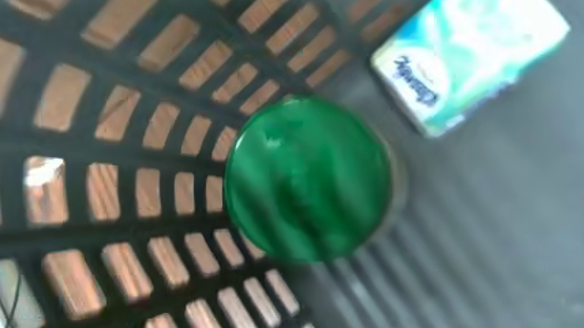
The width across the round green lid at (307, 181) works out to 6.8 cm.
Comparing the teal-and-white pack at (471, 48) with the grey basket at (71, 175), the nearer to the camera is the grey basket.
